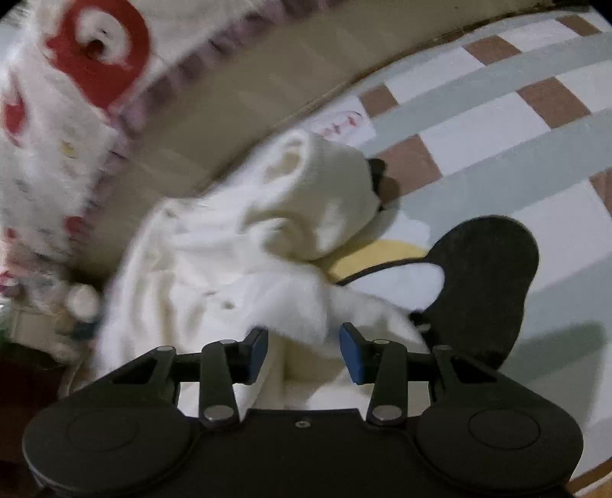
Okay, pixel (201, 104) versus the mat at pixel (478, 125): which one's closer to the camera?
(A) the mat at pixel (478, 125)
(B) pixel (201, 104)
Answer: A
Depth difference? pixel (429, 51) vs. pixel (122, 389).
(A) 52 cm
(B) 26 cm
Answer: B
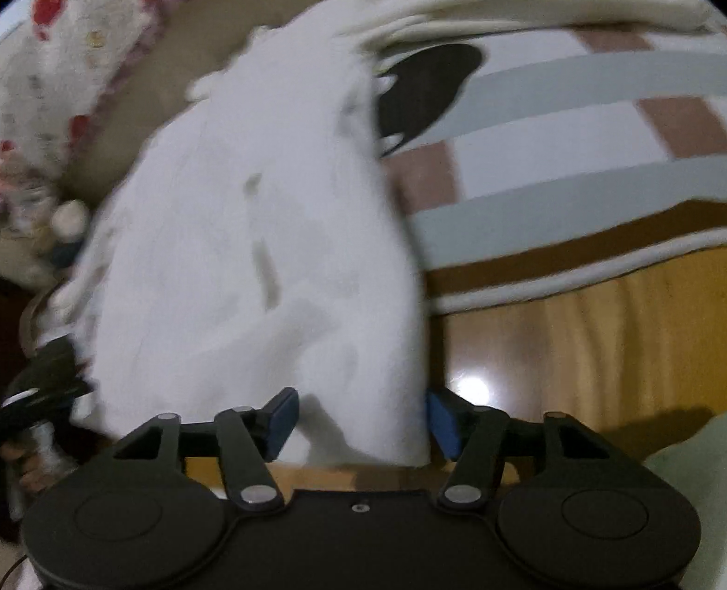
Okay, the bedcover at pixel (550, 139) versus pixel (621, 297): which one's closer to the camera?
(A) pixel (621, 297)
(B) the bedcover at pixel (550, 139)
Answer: A
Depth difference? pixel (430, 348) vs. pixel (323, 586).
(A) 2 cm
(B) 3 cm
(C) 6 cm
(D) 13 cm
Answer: D
